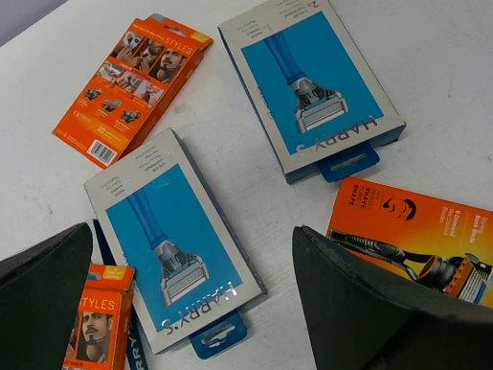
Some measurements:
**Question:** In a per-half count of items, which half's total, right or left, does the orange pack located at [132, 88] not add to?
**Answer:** right

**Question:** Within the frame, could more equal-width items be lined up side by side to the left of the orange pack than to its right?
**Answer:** no

